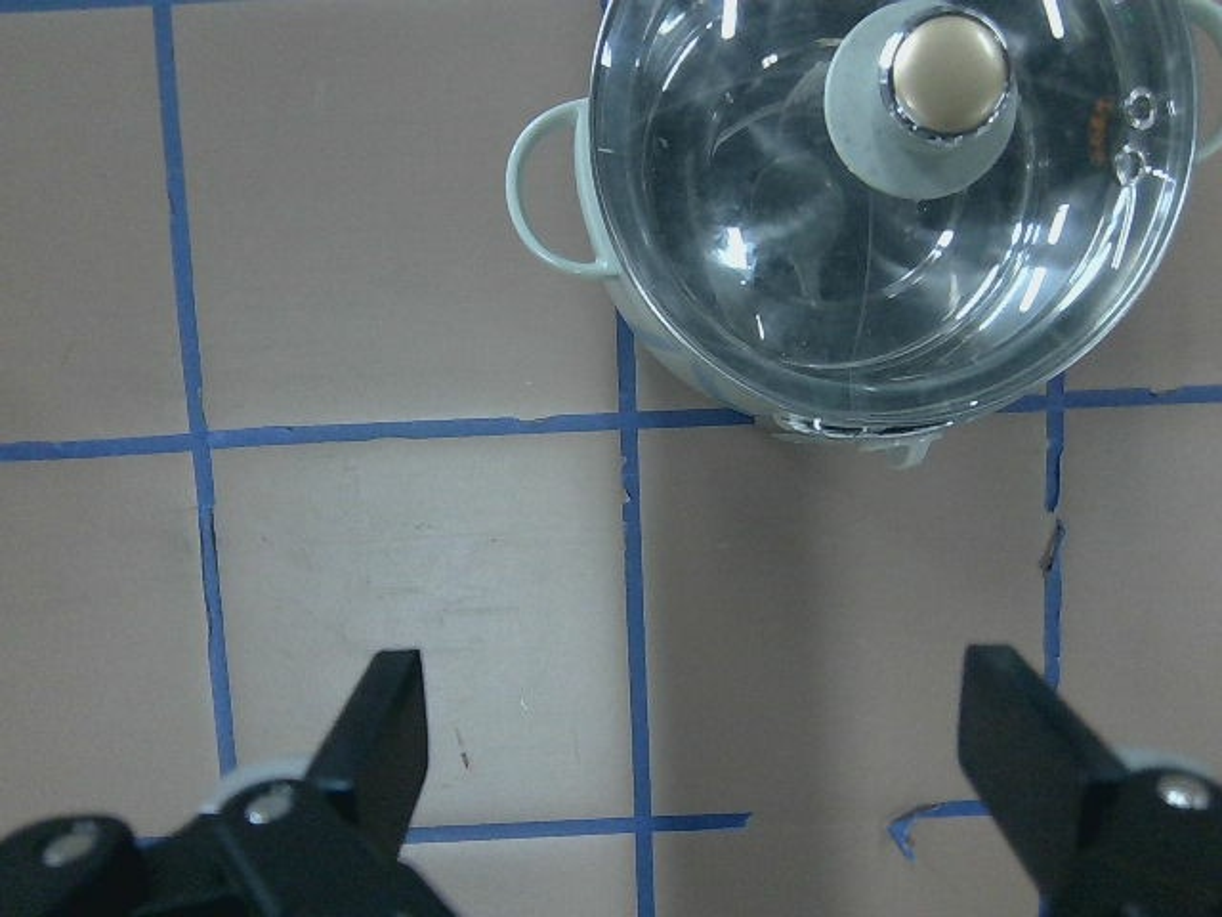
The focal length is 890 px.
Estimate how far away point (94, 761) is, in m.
0.514
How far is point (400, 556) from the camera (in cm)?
50.3
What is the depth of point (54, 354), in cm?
48.7
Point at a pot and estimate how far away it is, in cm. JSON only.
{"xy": [867, 214], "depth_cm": 43.6}
